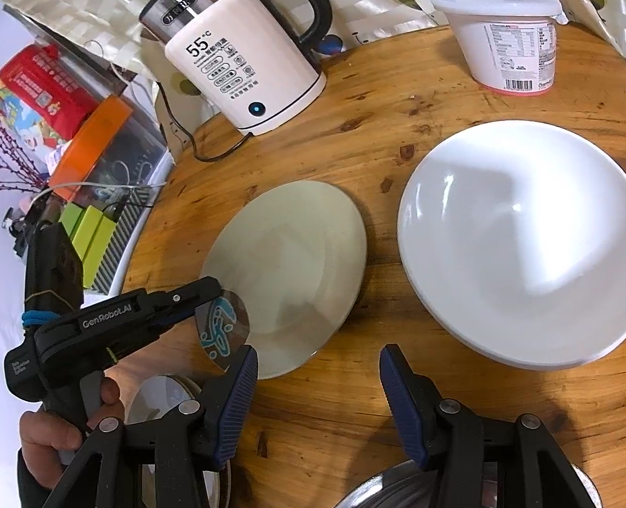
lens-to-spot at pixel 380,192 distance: 0.198 metres
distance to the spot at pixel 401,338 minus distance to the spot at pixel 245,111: -0.169 metres
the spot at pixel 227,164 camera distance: 0.349 metres
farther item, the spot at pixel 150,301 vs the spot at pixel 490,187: the spot at pixel 150,301
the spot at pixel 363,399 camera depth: 0.138 metres
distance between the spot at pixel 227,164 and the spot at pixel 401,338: 0.307 metres
